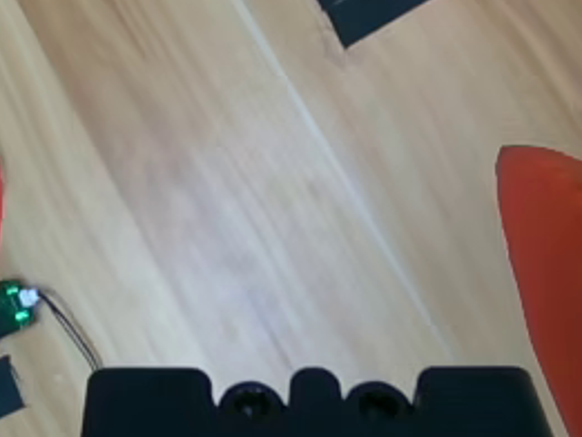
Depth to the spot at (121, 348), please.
0.390m.
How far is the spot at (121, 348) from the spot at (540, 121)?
0.205m.
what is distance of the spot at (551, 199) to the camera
0.131m.
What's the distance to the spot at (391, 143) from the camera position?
0.378m.
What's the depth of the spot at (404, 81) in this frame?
0.377m.
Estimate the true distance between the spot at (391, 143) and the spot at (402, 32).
0.049m.
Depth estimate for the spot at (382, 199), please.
0.378m.
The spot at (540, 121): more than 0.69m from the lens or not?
No.
